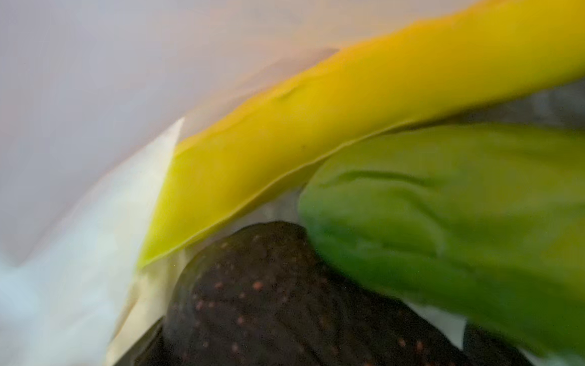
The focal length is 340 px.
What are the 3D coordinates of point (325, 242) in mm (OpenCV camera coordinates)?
(8, 13, 84)

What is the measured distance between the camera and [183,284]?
0.295 ft

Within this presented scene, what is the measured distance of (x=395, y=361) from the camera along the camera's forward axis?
0.071 meters

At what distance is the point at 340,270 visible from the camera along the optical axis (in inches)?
3.31

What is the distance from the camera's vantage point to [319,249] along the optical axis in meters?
0.086

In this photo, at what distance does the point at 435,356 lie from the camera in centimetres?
7.4

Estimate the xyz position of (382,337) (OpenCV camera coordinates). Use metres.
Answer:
(0.020, 0.030, 0.075)

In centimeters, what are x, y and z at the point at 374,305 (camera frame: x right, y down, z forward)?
(1.9, 2.6, 8.0)

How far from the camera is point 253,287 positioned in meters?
0.081

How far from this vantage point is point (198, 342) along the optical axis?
7.8 centimetres

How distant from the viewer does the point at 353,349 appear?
7.2 cm

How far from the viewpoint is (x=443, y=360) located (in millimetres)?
73
